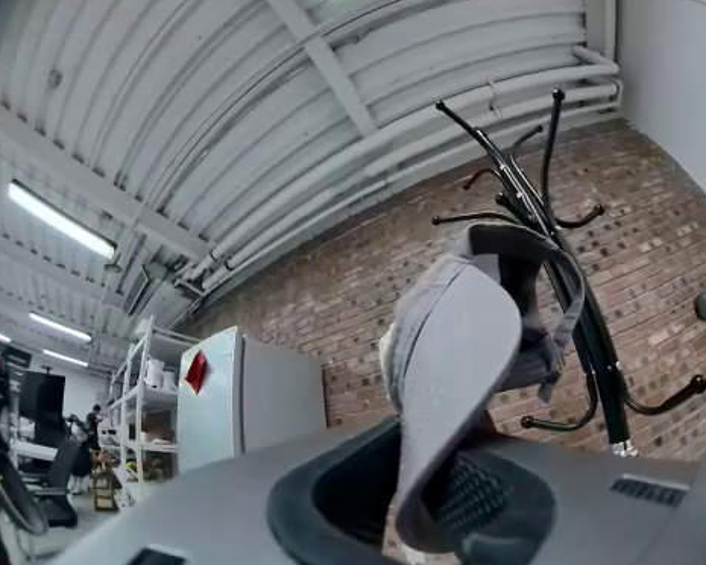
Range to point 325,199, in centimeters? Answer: The camera is 152.9 centimeters from point 325,199.
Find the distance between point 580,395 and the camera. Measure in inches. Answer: Approximately 21.2 inches.
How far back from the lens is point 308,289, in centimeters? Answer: Close to 157.4 centimeters.
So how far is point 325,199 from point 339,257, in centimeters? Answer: Roughly 39.4 centimeters.
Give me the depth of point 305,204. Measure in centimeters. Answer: Close to 156.4 centimeters.
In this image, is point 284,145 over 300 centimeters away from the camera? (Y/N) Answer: N
